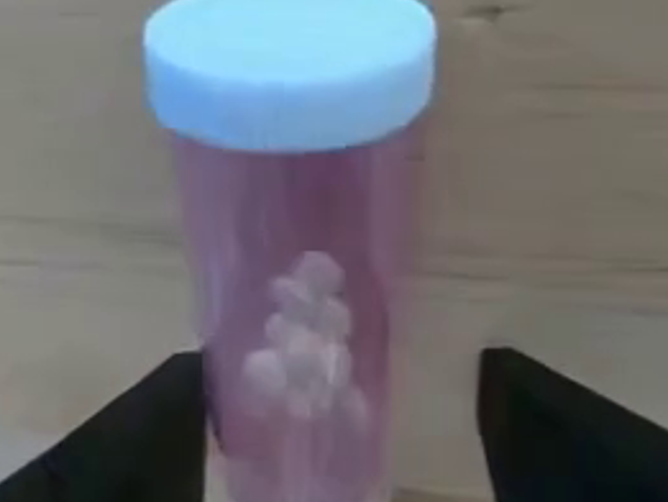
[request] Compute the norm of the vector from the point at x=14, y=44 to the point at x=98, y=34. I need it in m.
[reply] 0.012
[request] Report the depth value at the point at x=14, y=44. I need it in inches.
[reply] 3.8
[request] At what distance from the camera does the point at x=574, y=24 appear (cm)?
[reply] 8.2
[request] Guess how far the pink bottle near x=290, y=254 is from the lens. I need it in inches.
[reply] 3.5
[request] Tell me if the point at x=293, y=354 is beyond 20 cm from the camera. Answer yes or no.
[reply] No
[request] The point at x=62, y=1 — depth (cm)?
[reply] 9.2
